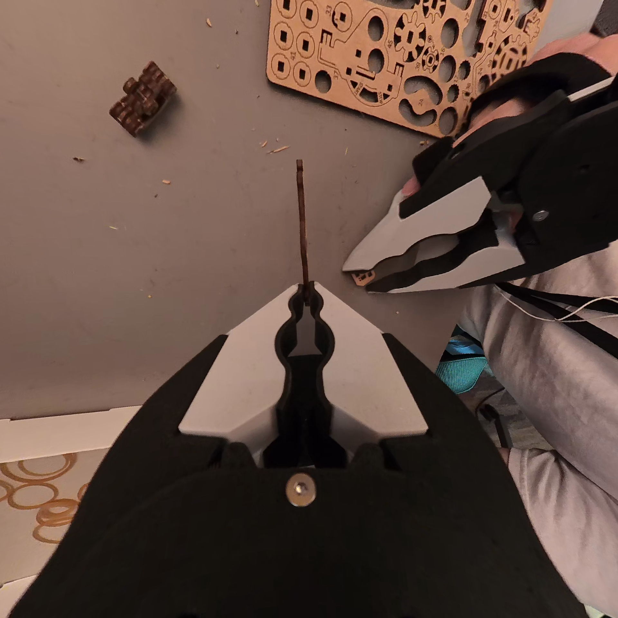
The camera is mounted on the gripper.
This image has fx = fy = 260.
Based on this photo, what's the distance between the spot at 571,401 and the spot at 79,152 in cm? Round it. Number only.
42
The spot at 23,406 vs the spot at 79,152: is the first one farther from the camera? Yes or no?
Yes
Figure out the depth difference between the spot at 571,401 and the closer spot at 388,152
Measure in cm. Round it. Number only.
7
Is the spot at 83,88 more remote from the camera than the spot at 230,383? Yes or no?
Yes
